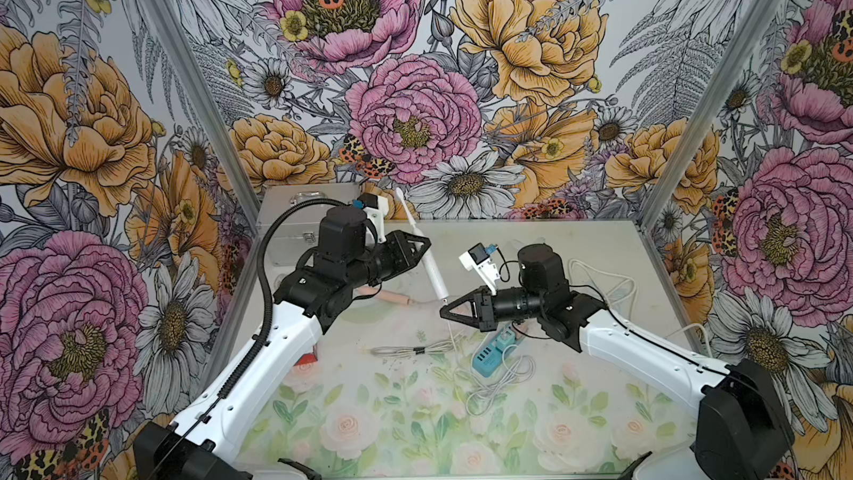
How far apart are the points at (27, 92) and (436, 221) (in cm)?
92.0
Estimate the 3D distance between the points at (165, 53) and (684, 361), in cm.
108.7
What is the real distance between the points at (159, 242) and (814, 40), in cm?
128.9
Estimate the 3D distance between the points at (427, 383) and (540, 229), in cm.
60.5
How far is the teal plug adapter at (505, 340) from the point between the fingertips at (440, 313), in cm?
22.9
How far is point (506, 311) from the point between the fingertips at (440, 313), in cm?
12.3
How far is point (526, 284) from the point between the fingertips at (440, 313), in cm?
17.1
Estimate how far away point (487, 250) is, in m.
0.706
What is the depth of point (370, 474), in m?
0.795
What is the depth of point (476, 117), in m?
1.012
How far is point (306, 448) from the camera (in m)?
0.828
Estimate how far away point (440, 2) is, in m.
0.821
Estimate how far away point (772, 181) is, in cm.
80.8
